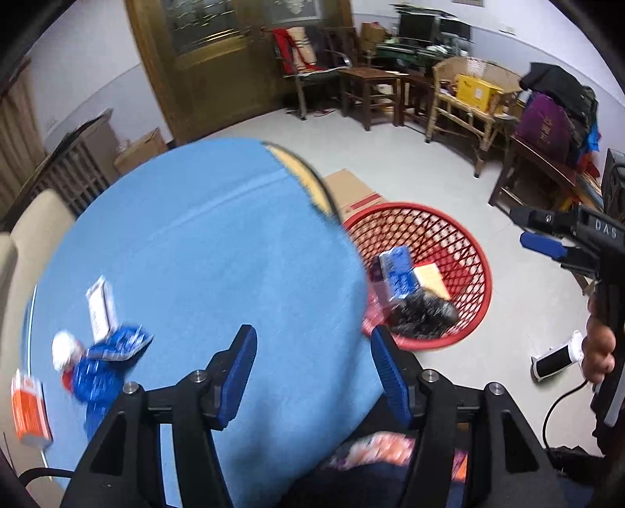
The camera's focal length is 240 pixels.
Q1. quick q: pixel [248, 332] farther from cam than pixel [305, 238]?
A1. No

Q2. Which is closer: pixel [409, 312], pixel [414, 399]?
A2. pixel [414, 399]

Q3. From the table at [203, 242], how far is pixel [409, 312]? Report lengths in cm. Just the number.
A3. 29.3

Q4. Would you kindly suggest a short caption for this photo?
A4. Robot gripper beside a blue-covered table

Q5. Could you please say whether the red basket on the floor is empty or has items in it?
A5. It has items in it

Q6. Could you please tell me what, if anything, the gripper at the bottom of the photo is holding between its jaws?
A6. Nothing

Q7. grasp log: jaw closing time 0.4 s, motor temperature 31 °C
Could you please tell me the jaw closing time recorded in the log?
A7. The recorded jaw closing time is 0.4 s.

